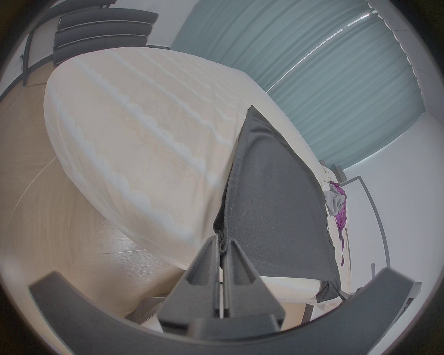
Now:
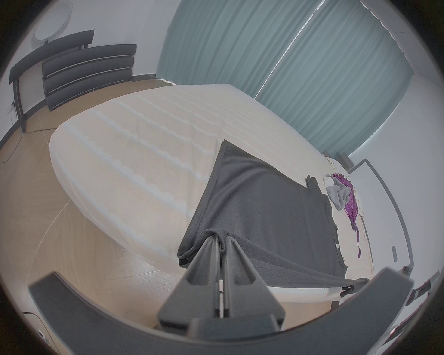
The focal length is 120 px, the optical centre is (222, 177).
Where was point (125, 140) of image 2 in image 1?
[139, 80]
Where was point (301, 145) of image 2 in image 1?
[304, 147]
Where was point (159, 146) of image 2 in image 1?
[178, 96]
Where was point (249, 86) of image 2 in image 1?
[263, 80]
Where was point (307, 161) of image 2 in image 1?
[309, 163]
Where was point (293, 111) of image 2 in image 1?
[300, 115]
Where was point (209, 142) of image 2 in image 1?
[230, 111]
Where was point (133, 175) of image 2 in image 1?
[142, 114]
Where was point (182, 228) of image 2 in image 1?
[198, 192]
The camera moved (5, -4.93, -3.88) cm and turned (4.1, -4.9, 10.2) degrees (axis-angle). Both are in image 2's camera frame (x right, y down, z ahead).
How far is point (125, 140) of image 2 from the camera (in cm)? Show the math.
Same point in image 1: (139, 80)
Lens distortion: too large to triangulate
Estimated depth: about 20.5 cm
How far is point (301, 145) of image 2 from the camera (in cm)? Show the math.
Same point in image 1: (304, 147)
Lens distortion: too large to triangulate
Estimated depth: about 84.9 cm
